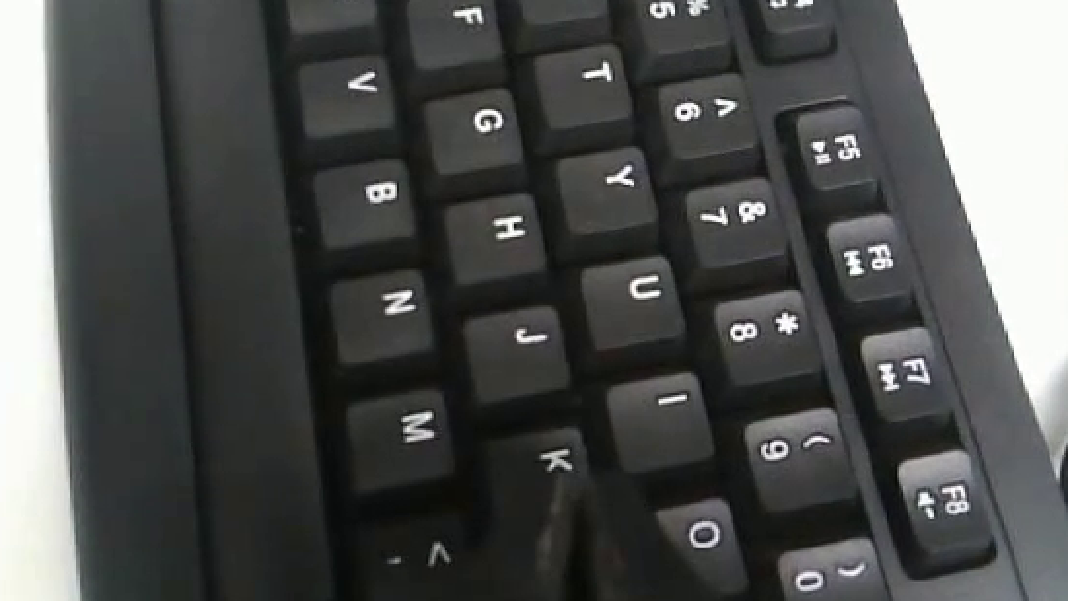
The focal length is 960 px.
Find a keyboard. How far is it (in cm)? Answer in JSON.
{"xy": [467, 129], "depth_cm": 15.7}
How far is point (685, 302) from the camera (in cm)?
15.4
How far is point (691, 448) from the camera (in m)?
0.144
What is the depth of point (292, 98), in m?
0.159
